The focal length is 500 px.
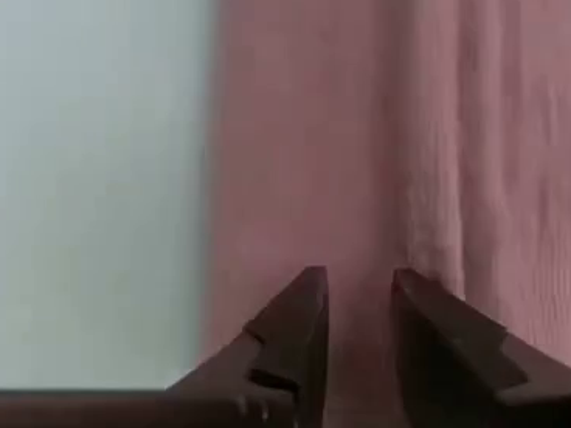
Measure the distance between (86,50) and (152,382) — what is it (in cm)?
10.9

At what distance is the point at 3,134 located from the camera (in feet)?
0.529

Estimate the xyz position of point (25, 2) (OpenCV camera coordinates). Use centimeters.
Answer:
(-8.3, -6.8, 16.2)

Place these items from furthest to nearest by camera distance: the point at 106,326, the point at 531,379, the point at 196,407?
the point at 106,326
the point at 531,379
the point at 196,407

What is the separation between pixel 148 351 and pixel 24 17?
11.4 cm

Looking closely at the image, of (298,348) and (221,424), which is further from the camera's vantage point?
(298,348)

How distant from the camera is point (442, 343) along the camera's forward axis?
7.4 centimetres

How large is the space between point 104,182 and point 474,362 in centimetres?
13.2

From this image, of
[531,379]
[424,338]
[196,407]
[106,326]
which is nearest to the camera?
[196,407]

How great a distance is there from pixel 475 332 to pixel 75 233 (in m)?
0.131

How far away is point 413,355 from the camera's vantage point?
3.58 inches

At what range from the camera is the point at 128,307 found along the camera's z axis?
0.533ft

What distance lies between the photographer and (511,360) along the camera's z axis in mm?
64

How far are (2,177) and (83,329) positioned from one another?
0.178 feet

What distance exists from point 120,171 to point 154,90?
2.9 centimetres

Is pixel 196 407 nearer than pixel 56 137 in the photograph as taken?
Yes

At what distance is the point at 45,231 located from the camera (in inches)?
6.36

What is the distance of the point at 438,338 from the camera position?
2.98 inches

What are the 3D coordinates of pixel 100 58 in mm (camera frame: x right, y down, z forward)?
(-60, -51, 164)

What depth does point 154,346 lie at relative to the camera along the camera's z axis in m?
0.162

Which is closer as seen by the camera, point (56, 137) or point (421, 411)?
point (421, 411)

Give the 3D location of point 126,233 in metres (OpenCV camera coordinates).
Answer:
(-0.051, 0.006, 0.163)

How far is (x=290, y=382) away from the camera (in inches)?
2.44
